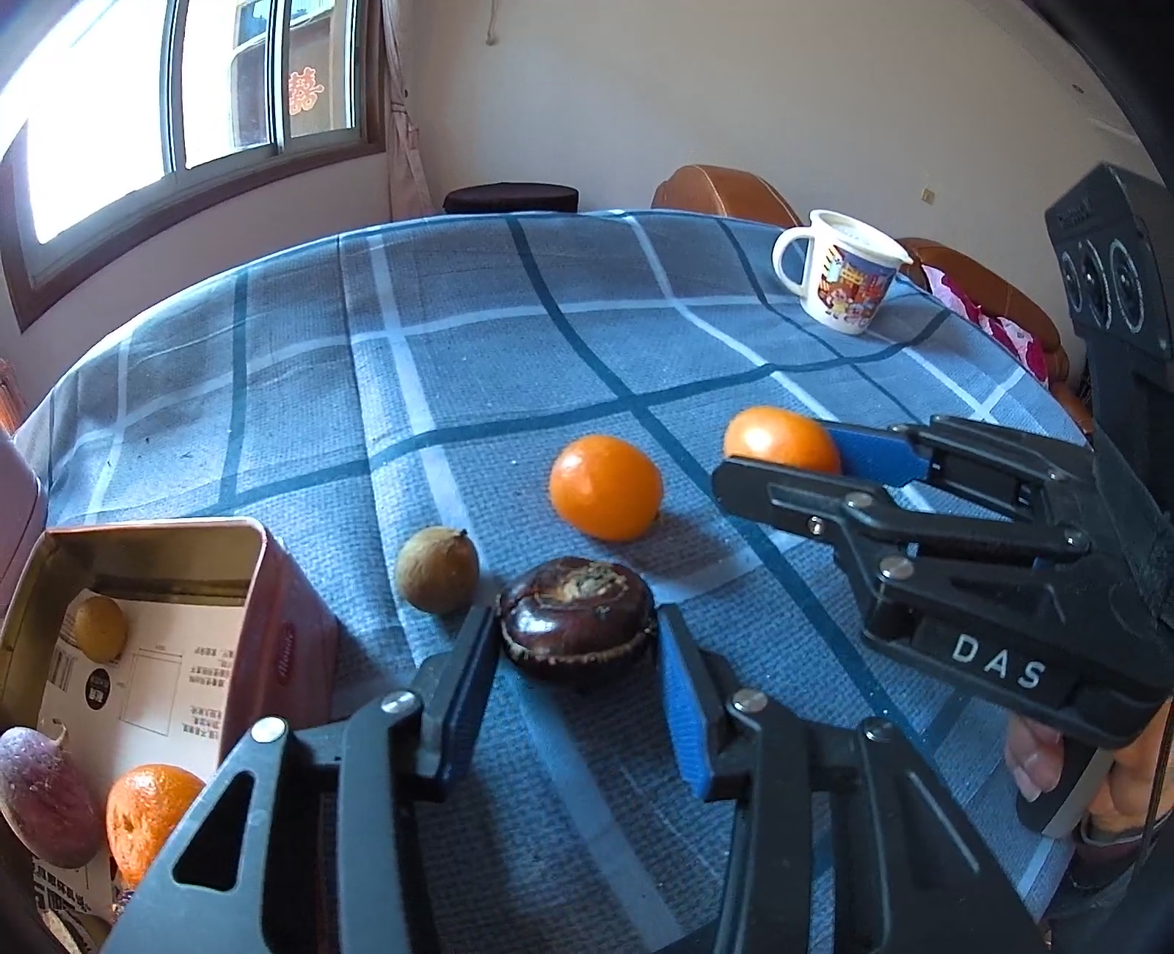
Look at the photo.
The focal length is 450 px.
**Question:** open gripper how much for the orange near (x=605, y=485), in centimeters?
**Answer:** 3.9 centimeters, roughly.

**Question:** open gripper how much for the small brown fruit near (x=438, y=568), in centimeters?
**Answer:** 2.6 centimeters, roughly.

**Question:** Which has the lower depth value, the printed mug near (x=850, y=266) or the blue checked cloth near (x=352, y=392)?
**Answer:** Closer: the blue checked cloth

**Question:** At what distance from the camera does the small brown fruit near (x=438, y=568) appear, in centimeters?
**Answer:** Close to 12.7 centimeters.

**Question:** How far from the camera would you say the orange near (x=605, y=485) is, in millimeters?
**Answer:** The depth is 147 millimeters.

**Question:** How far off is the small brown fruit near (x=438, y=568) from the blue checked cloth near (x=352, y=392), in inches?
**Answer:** Close to 5.4 inches.

